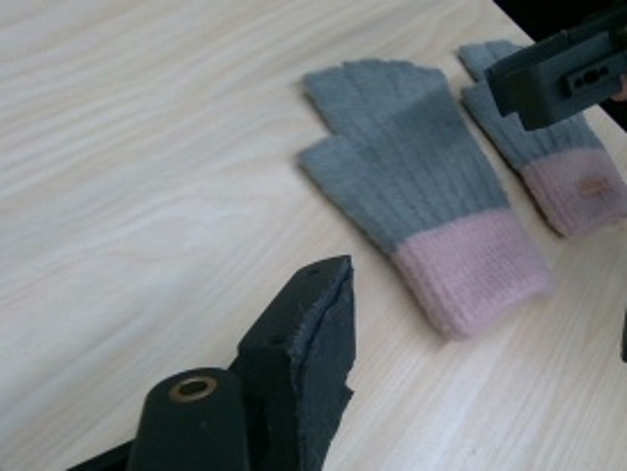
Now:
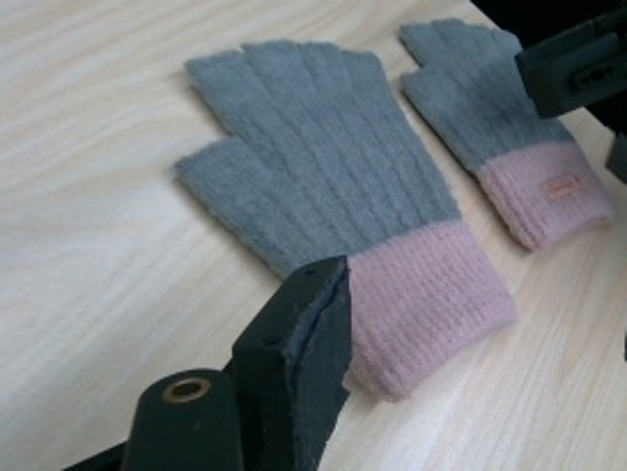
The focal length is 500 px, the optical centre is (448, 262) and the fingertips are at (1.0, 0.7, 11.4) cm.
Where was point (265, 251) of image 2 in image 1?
[364, 223]
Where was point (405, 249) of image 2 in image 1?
[468, 227]
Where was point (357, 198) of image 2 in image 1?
[430, 186]
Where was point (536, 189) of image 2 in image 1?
[570, 186]
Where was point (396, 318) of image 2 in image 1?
[463, 278]
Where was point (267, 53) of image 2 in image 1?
[361, 69]
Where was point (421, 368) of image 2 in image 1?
[482, 316]
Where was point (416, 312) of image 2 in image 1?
[478, 275]
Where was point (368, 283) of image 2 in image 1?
[442, 251]
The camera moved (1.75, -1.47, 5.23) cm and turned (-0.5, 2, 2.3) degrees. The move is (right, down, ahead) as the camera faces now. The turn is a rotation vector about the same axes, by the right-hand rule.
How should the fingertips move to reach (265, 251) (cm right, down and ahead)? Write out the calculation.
In image 1: (364, 223)
Lens distortion: small
With the camera's turn undone = (364, 223) rotated by (0.5, -2, -2.3) degrees = (344, 222)
Disparity in x = 344 - 265 = 79 px
Pixels from centre = 344 - 448 = -104 px
Depth = (focal length × move right - pixels from centre × move ahead) / disparity = (500 × 1.75 - (-104) × 5.23) / 79 = (875 - (-543.92)) / 79 = 1418.92 / 79 = 18.0 cm
Right of the camera = (x - centre x) × depth / focal length = (265 - 448) × 18.0 / 500 = -6.6 cm
Down from the camera = (y - centre y) × depth / focal length = (251 - 262) × 18.0 / 500 = -0.4 cm
From the fingertips = (right, down, depth) - fingertips = (-6.6, -0.4, 18.0) - (1.0, 0.7, 11.4) = (-7.6, -1.1, 6.6) cm
Is that point where the fingertips would close? no
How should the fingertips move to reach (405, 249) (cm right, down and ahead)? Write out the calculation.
In image 1: (468, 227)
Lens distortion: small
With the camera's turn undone = (468, 227) rotated by (0.5, -2, -2.3) degrees = (449, 222)
Disparity in x = 449 - 405 = 44 px
Pixels from centre = 449 - 448 = 1 px
Depth = (focal length × move right - pixels from centre × move ahead) / disparity = (500 × 1.75 - 1 × 5.23) / 44 = (875 - 5.23) / 44 = 869.77 / 44 = 19.8 cm
Right of the camera = (x - centre x) × depth / focal length = (405 - 448) × 19.8 / 500 = -1.7 cm
Down from the camera = (y - centre y) × depth / focal length = (249 - 262) × 19.8 / 500 = -0.5 cm
From the fingertips = (right, down, depth) - fingertips = (-1.7, -0.5, 19.8) - (1.0, 0.7, 11.4) = (-2.7, -1.2, 8.4) cm
Is that point where the fingertips would close? no
